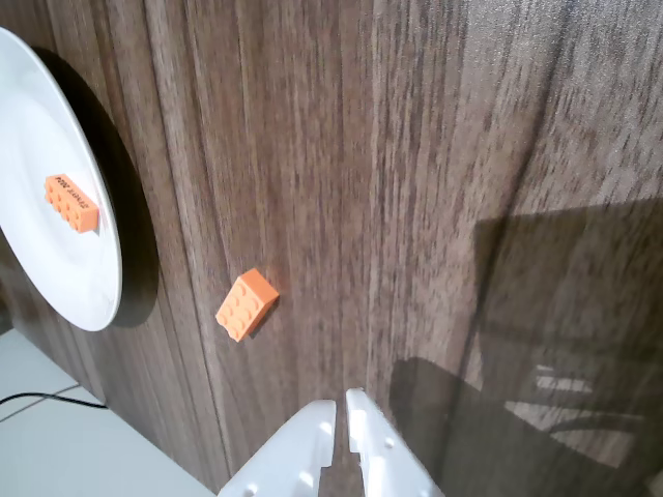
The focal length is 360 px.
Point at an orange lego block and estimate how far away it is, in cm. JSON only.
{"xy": [252, 295], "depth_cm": 15.8}
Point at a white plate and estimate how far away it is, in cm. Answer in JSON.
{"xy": [75, 268], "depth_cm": 27.1}
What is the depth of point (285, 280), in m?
0.156
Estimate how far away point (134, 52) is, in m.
0.161
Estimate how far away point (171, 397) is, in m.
0.275
